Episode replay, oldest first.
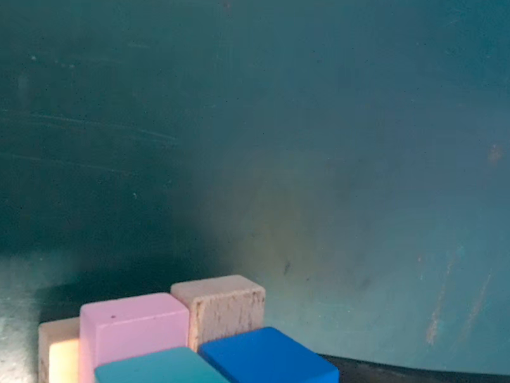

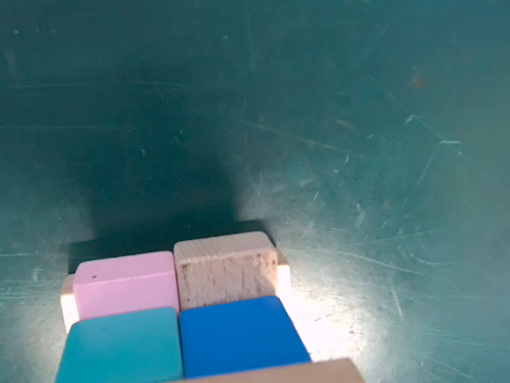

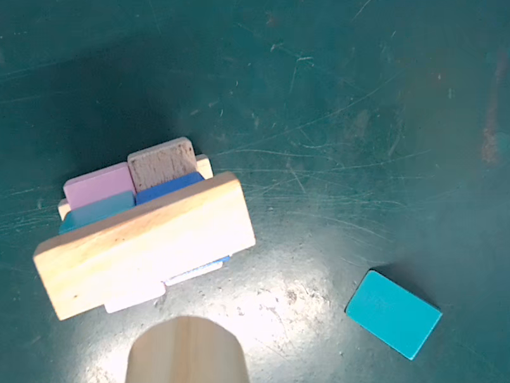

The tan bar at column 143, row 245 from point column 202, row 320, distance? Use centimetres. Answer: 4.7
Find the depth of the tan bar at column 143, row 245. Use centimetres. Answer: 14.4
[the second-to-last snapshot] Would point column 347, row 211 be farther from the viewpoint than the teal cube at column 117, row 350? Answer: Yep.
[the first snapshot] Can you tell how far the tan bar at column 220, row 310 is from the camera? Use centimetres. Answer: 13.2
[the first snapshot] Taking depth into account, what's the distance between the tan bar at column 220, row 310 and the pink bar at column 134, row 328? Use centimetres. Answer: 2.9
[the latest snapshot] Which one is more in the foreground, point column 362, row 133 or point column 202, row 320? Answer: point column 202, row 320
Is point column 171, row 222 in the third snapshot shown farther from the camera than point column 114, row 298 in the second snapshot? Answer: Yep.
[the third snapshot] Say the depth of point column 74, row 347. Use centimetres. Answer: 22.0
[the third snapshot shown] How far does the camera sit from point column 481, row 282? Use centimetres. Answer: 28.8
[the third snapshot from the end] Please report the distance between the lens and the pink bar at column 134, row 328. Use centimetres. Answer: 11.3
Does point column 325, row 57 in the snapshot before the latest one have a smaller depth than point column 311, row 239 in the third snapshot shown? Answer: Yep.
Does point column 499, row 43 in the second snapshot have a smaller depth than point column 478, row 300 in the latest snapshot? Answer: Yep.
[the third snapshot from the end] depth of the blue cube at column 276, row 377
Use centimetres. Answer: 11.9
